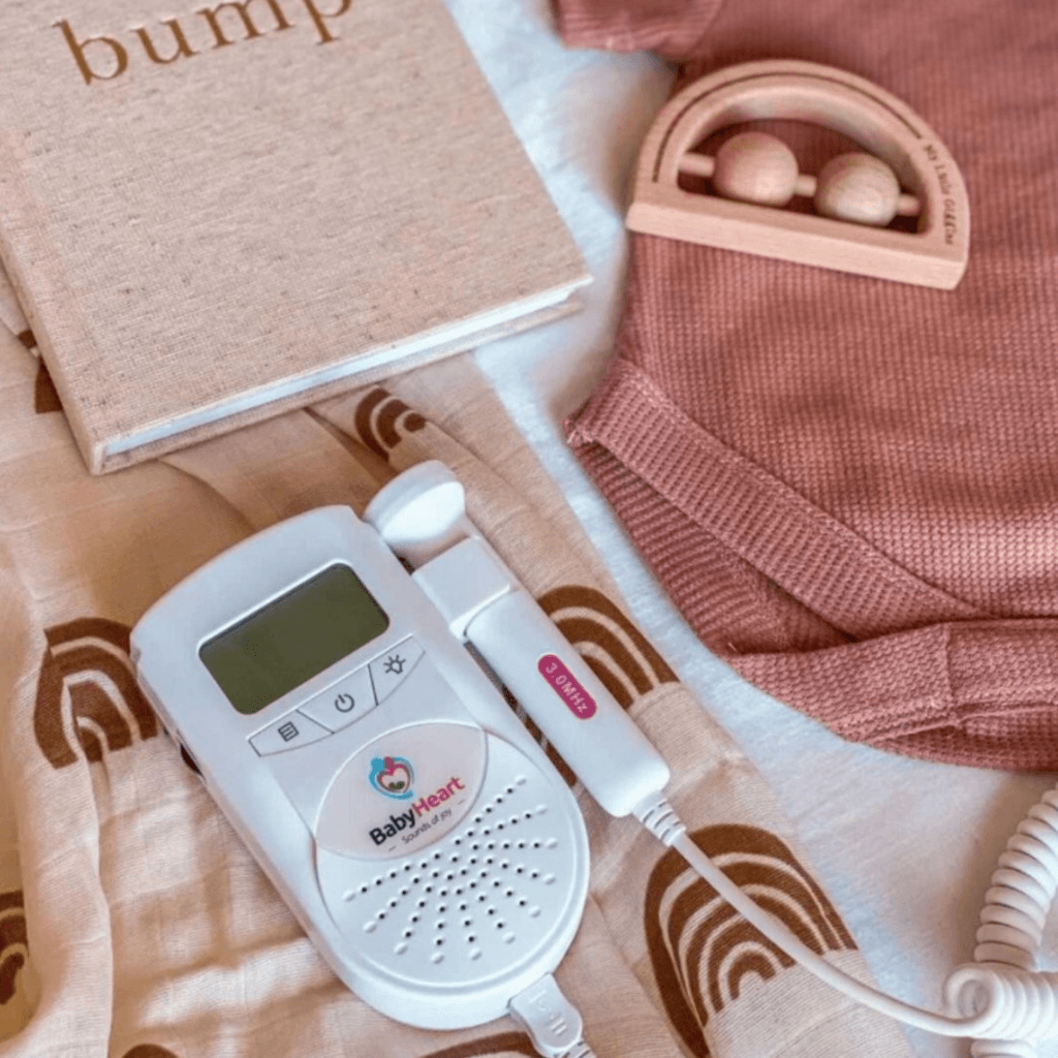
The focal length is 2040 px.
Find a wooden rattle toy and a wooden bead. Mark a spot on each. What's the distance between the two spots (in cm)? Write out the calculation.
Wooden rattle toy: at (776, 177), depth: about 60.4 cm
Wooden bead: at (857, 189), depth: about 60.3 cm
Offset in the image plane: about 2.4 cm
Depth offset = 60.4 - 60.3 = 0.1 cm
Distance = sqrt(offset in the image plane^2 + depth offset^2) = sqrt(2.4^2 + 0.1^2) = 2.4 cm
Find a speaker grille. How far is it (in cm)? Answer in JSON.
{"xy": [473, 885], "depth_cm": 49.8}
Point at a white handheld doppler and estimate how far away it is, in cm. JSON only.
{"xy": [386, 743], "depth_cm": 51.1}
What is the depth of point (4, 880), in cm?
52.2
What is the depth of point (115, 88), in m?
0.602
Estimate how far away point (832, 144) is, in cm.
63.6
